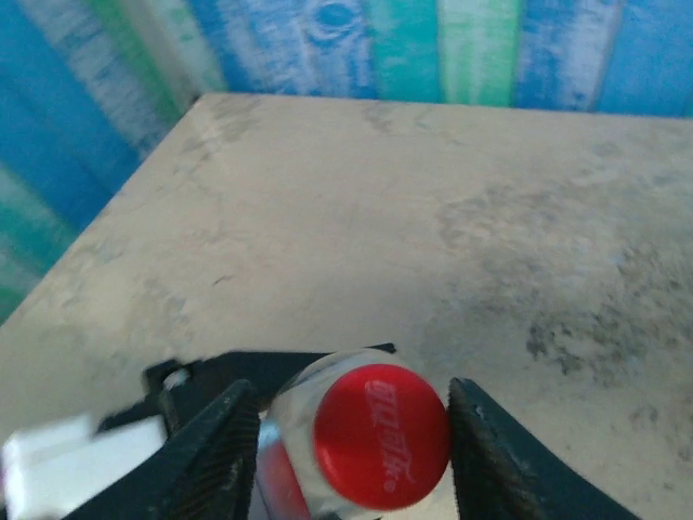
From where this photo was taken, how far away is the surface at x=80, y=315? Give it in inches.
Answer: 19.6 inches
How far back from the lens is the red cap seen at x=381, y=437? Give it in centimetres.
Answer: 8.5 centimetres
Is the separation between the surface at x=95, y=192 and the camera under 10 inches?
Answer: nope
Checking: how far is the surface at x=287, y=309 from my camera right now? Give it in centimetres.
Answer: 43.8 centimetres
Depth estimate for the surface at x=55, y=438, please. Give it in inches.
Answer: 3.4 inches
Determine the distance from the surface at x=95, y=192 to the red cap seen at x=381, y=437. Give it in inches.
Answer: 28.2 inches
